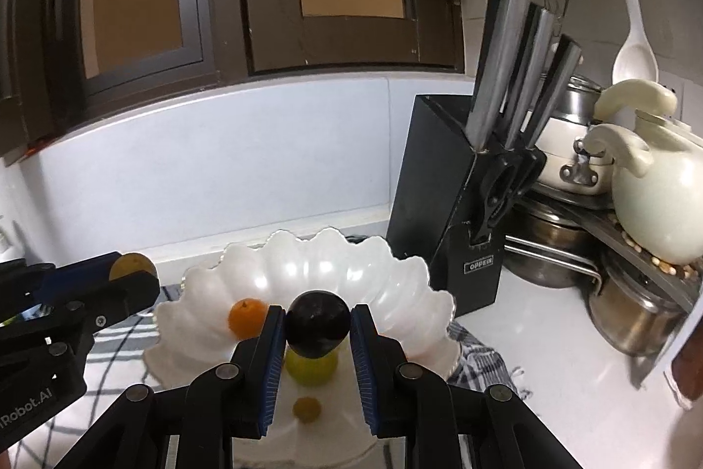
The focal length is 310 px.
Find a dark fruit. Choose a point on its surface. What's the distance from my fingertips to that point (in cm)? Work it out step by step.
Where the fingertips would meet: pixel (320, 315), depth ≈ 12.9 cm
Dark fruit: pixel (317, 318), depth ≈ 11.2 cm
Ahead = object depth - fingertip depth = 11.2 - 12.9 = -1.7 cm
Right of the fingertips ≈ -0.1 cm
Down from the fingertips ≈ -0.4 cm
Distance = √(ahead² + right² + down²) = √((-1.7)² + (-0.1)² + (-0.4)²) = 1.7 cm
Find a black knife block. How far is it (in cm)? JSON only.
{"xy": [438, 204], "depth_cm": 27.0}
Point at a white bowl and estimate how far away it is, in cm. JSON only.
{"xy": [413, 313], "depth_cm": 28.0}
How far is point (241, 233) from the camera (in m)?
0.412
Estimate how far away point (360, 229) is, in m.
0.432
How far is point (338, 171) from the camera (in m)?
0.404
